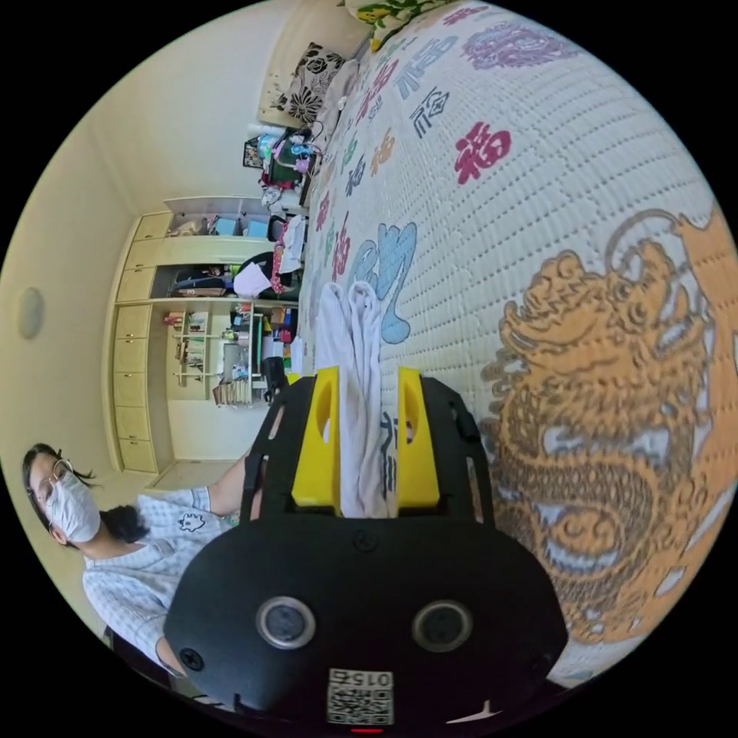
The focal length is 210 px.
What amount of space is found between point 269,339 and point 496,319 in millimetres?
2720

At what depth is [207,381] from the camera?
231.4cm

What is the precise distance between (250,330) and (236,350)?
17.50 inches

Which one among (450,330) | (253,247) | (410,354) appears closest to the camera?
(450,330)

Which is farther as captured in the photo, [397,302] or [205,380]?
[205,380]

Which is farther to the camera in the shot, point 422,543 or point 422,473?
point 422,473

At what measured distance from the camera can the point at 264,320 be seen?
2381mm

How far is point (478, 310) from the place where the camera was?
10.3 cm

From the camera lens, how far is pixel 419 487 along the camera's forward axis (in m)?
0.06

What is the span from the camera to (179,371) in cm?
212.3

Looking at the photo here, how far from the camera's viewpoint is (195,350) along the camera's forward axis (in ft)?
7.15

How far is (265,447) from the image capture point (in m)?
0.07

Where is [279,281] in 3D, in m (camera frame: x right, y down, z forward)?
(-0.651, -0.683, 1.421)

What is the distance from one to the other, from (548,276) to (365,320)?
0.17m

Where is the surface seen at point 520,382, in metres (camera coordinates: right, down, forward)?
(0.067, 0.003, 0.081)

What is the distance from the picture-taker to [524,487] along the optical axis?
0.243 ft

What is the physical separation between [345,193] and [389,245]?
0.27 meters

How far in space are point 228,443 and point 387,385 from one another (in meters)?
3.10

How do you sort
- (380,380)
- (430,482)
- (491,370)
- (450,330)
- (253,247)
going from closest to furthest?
(430,482) < (491,370) < (450,330) < (380,380) < (253,247)

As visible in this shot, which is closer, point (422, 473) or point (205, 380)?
point (422, 473)

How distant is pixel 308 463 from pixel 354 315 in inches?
7.51

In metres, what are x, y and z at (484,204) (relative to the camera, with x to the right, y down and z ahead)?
(0.065, -0.095, 0.087)

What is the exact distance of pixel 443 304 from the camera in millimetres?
128
